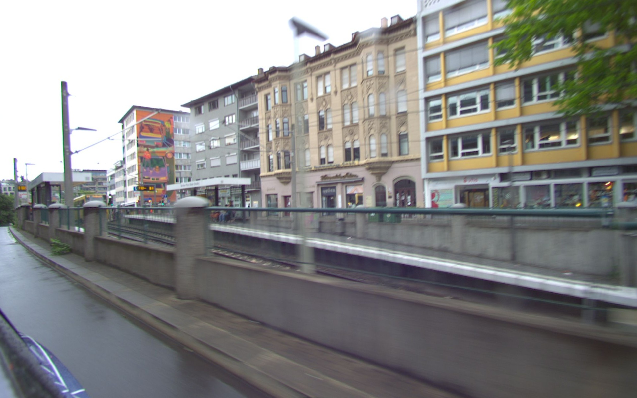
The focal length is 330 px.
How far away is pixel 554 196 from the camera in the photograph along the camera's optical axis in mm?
22751

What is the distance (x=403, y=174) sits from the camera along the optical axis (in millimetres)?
29611

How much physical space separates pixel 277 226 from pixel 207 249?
16.6 m

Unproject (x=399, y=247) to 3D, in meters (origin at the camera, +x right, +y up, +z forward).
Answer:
(3.54, -2.00, 13.66)

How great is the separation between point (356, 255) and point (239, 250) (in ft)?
25.4

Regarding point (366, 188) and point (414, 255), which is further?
point (366, 188)

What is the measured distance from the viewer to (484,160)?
2548cm

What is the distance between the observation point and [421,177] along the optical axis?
28.7 meters

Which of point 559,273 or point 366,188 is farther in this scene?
point 366,188

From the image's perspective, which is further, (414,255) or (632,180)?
(632,180)

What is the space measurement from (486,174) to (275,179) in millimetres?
23128

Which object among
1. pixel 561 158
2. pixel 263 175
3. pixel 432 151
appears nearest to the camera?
pixel 561 158

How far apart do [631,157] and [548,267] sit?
15.4 m

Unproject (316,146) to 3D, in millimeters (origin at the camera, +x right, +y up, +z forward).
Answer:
(274, 5452, 35936)

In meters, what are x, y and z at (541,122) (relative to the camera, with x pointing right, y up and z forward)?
(15.87, 5.10, 23.00)

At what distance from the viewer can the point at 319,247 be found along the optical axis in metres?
14.4

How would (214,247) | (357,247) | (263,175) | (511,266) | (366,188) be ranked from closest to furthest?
(511,266) < (357,247) < (214,247) < (366,188) < (263,175)

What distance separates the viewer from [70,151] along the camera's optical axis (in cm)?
1177

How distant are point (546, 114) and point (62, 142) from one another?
27109 millimetres

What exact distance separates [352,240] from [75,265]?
35.5 ft

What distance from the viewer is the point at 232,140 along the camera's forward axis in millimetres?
45561

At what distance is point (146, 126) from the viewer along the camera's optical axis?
72506mm

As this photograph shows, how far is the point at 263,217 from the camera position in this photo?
11.7 ft
